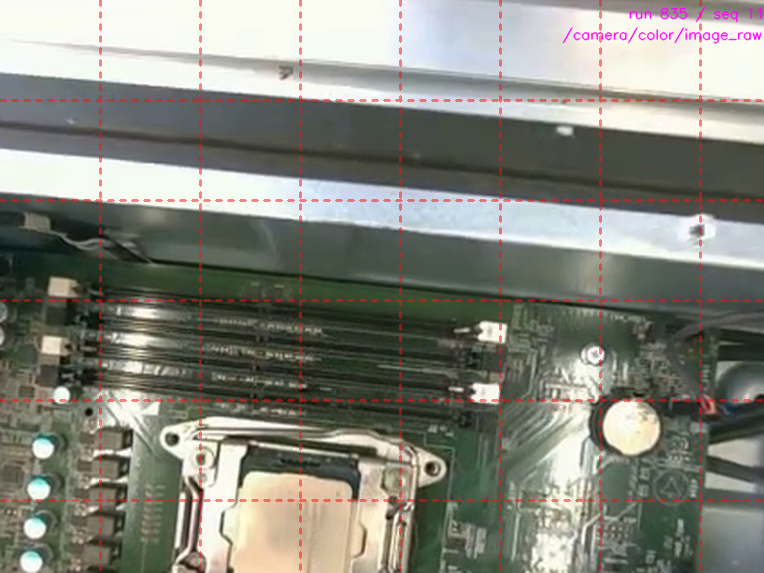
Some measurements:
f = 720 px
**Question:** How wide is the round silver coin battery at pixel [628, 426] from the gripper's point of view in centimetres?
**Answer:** 2.4 cm.

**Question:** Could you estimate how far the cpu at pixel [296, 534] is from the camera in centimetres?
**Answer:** 25.1 cm.

